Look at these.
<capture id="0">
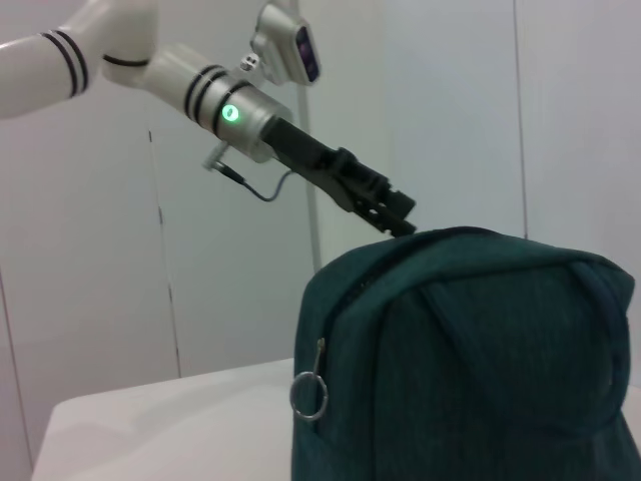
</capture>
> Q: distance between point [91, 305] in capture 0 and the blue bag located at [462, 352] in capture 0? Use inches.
48.6
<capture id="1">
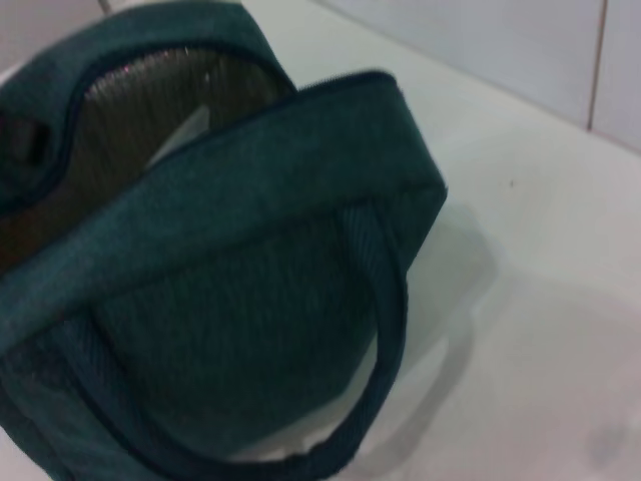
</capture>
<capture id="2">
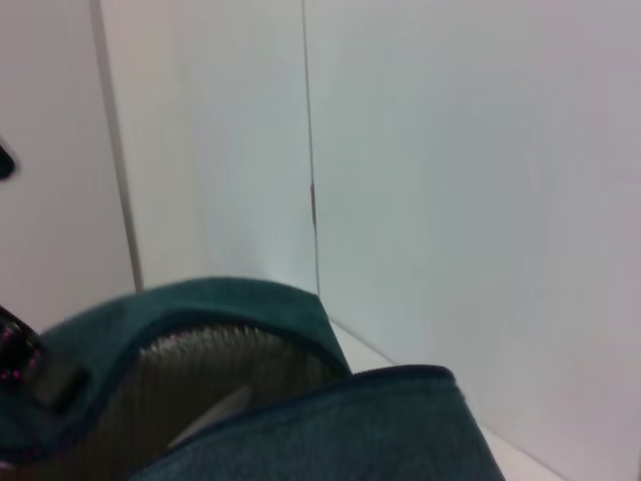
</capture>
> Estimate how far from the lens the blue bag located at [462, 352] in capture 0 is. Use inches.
13.2
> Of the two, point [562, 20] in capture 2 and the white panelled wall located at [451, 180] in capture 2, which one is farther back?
white panelled wall located at [451, 180] in capture 2
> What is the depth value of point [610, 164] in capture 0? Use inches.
23.8
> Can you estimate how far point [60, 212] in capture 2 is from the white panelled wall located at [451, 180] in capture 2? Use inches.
41.8
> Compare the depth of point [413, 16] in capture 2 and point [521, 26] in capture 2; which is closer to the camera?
point [521, 26] in capture 2
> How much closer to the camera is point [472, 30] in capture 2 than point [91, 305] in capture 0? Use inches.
40.0
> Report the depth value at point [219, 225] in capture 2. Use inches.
34.0
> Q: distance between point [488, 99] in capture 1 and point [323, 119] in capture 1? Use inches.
10.7
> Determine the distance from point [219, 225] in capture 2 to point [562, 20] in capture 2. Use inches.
24.0
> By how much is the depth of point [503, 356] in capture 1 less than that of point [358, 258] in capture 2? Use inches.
9.5
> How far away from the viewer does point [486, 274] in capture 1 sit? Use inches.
14.3
